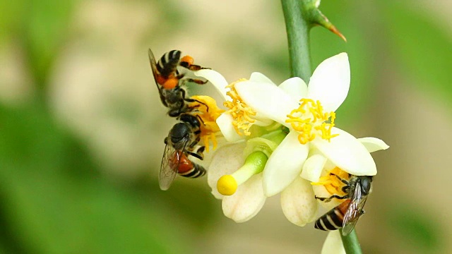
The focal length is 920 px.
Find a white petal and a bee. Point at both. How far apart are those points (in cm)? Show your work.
White petal: pixel (267, 100), depth ≈ 10.7 cm
Bee: pixel (181, 151), depth ≈ 12.2 cm
Difference across the image ≈ 1.2 cm
Depth difference = 12.2 - 10.7 = 1.5 cm
Straight-line distance = sqrt(difference across the image^2 + depth difference^2) = sqrt(1.2^2 + 1.5^2) = 1.9 cm
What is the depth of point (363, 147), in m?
0.105
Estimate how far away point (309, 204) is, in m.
0.108
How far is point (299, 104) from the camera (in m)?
0.109
